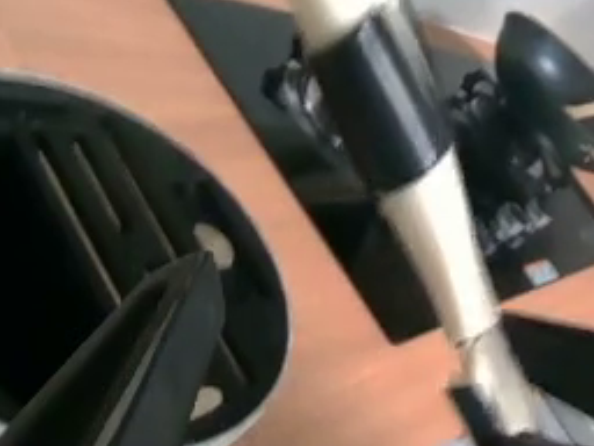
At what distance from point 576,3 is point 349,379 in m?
0.985

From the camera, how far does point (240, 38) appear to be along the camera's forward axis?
762mm

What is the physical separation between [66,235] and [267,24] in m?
0.634

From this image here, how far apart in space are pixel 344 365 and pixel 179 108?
0.243 m

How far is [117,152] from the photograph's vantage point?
254 mm

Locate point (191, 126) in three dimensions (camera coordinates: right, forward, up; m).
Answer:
(-0.079, 0.634, 0.074)

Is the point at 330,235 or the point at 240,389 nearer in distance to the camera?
the point at 240,389

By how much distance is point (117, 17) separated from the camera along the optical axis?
663 mm

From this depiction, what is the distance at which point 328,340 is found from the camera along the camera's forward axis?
1.900ft

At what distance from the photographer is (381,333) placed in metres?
0.627

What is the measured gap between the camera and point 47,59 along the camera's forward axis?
581mm

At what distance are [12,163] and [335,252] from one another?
44.2cm

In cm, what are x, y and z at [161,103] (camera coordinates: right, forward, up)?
(-10.1, 63.0, 9.0)

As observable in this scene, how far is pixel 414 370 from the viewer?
62.5 centimetres

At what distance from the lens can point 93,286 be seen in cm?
21.4

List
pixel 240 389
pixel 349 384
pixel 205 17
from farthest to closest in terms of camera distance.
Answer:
1. pixel 205 17
2. pixel 349 384
3. pixel 240 389

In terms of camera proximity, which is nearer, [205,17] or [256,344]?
[256,344]
